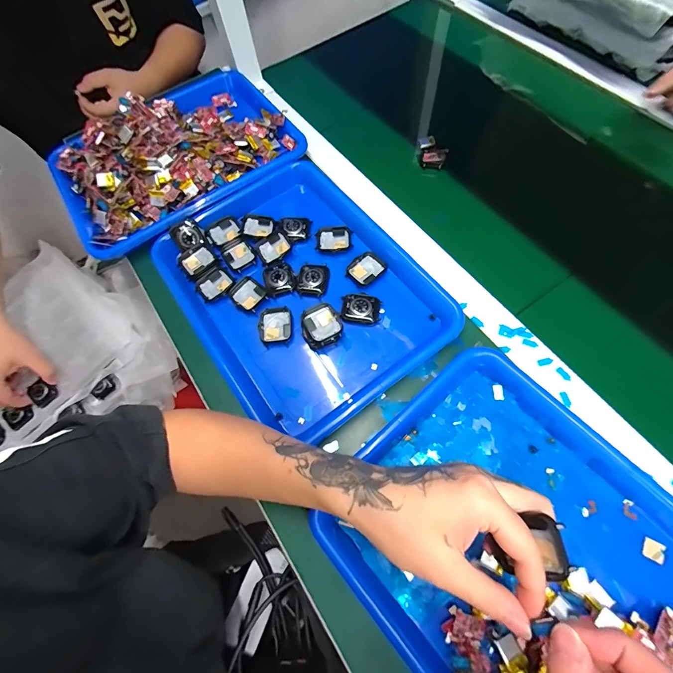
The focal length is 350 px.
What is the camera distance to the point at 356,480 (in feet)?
0.783

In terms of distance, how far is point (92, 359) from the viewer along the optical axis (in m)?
0.583

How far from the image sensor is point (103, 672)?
0.724 feet

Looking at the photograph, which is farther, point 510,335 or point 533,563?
point 510,335

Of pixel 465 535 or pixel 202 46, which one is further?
pixel 202 46

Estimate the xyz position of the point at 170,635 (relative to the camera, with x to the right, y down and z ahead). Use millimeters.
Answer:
(-131, 235, 273)

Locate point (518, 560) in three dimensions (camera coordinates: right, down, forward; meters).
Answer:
(0.105, 0.129, 0.200)

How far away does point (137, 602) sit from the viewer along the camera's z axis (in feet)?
0.883

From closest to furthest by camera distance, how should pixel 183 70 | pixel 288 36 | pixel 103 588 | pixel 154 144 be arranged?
pixel 103 588 < pixel 154 144 < pixel 183 70 < pixel 288 36

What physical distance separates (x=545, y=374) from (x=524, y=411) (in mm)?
54

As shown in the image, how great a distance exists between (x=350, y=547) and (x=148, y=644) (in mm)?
166

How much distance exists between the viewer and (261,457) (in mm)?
275

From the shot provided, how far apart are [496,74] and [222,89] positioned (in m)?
0.522

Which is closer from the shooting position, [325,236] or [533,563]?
[533,563]

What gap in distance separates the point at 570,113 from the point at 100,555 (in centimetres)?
92.6

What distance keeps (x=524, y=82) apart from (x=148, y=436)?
85.4 centimetres

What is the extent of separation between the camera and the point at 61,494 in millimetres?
248

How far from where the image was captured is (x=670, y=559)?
0.293m

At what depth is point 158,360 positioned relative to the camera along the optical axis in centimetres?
60.9

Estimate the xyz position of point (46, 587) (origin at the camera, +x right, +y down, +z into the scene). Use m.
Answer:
(-0.184, 0.159, 0.219)

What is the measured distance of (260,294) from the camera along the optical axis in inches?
16.48

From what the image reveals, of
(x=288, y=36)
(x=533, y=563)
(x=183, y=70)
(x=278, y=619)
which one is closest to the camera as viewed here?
(x=533, y=563)

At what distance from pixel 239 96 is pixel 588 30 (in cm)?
55.9
